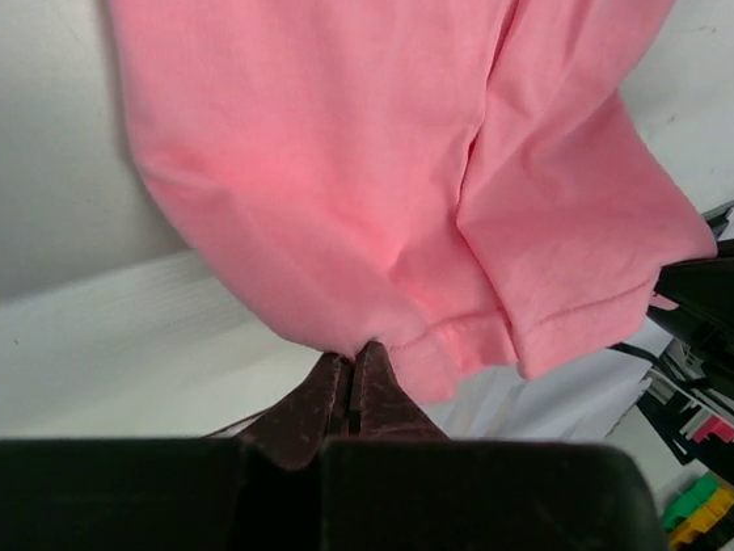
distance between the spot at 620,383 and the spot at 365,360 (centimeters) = 68.9
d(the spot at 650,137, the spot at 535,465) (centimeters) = 31.7
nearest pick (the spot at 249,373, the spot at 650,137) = spot at 249,373
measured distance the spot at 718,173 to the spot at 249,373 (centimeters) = 39.2
